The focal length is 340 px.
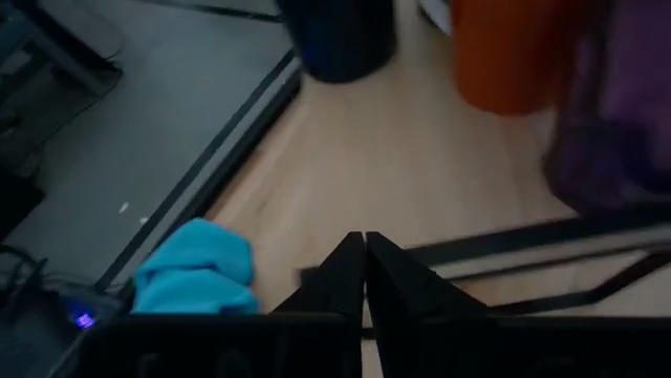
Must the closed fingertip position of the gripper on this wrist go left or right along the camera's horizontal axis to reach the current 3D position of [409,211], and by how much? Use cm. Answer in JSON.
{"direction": "right", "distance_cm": 3.3}

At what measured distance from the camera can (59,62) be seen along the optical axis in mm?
2151

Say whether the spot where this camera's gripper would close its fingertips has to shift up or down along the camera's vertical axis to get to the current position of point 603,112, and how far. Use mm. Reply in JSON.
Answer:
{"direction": "up", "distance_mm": 51}

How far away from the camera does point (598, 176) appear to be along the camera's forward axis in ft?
0.505

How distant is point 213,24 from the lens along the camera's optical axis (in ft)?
8.107

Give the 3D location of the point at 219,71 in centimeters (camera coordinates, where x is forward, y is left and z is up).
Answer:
(211.3, 73.9, 75.3)

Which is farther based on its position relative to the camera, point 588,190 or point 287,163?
point 287,163

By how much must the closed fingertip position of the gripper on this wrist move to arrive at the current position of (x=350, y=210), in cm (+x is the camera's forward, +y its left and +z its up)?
(10.8, 0.2, 0.8)

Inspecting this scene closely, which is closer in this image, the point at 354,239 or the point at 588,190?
the point at 354,239

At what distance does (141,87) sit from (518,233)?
257.3 centimetres

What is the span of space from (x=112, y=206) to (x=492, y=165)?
192.9cm

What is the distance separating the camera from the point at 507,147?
21.2 centimetres

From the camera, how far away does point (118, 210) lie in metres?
1.670

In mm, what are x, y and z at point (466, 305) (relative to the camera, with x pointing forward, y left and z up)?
(61, -23, -20)

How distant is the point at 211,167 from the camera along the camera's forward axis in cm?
167.1

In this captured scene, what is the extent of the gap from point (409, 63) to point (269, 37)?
218.6 cm

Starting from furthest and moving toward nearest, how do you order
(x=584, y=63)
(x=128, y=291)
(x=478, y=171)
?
(x=128, y=291) > (x=478, y=171) > (x=584, y=63)

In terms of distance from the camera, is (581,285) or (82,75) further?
(82,75)

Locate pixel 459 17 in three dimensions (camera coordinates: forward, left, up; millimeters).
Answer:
(184, -66, 95)

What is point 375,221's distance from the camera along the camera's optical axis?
0.209 metres

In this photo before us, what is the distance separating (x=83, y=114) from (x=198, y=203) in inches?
93.94

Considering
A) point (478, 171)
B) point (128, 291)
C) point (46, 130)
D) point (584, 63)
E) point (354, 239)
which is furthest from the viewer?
point (46, 130)

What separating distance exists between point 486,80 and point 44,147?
273.1 centimetres

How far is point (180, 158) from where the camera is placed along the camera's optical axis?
1.762m

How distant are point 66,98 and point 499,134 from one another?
2948mm

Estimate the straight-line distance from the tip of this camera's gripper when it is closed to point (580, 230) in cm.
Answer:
10.4

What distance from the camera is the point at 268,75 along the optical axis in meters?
1.962
